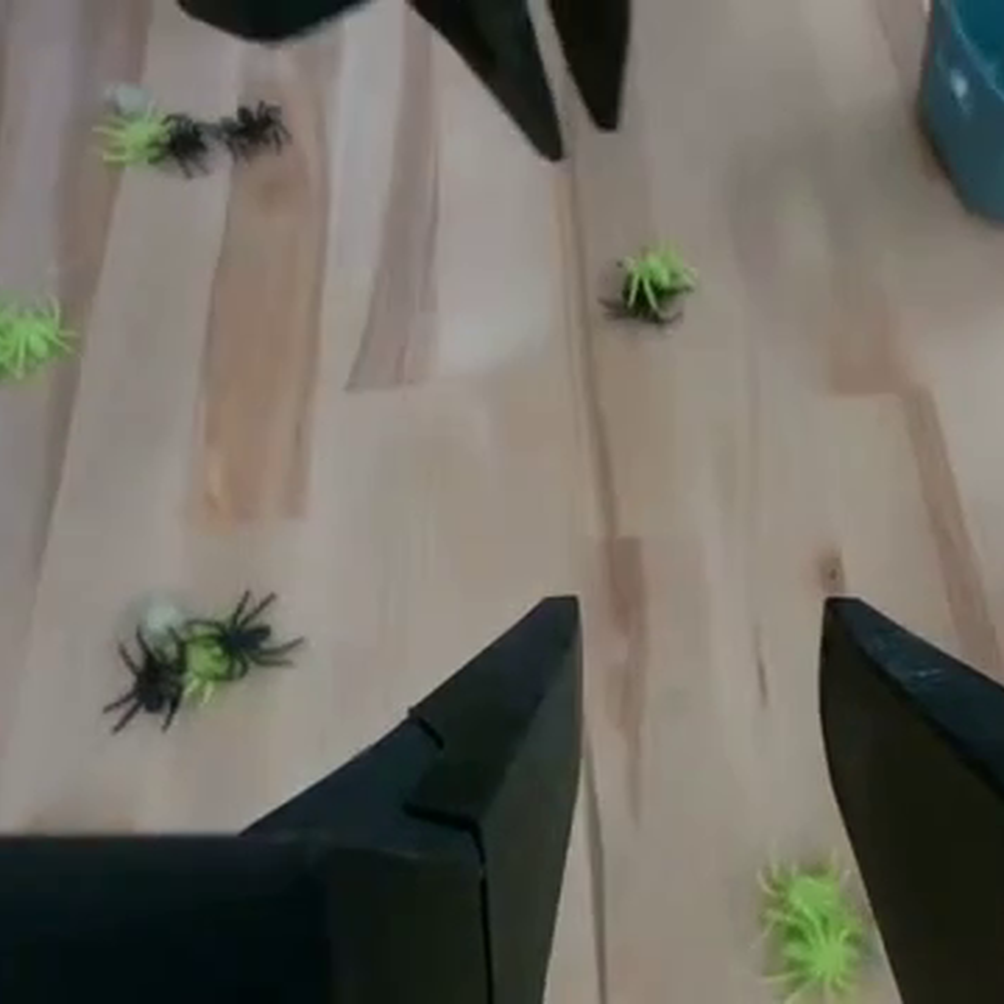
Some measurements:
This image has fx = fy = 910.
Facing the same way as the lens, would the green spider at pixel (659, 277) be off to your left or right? Right
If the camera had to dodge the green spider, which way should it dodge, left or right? Left
